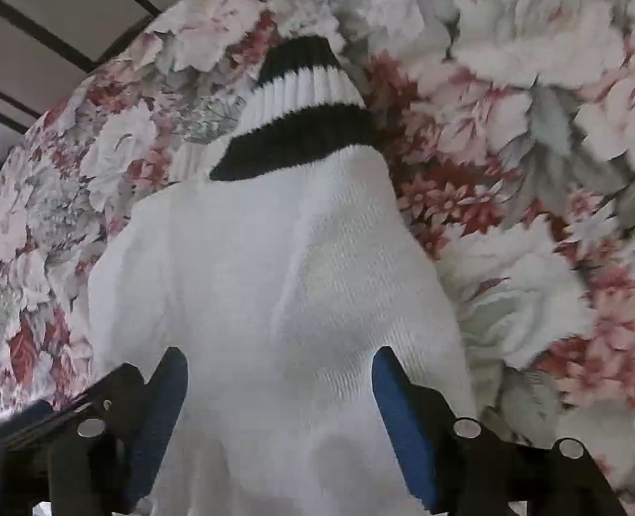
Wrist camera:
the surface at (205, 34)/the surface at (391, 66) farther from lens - The surface at (205, 34)
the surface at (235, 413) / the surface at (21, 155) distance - 45.3 cm
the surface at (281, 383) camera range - 15.5 cm
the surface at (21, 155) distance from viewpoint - 36.6 cm
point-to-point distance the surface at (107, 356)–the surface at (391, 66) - 23.6 cm
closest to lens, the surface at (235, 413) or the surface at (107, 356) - The surface at (235, 413)
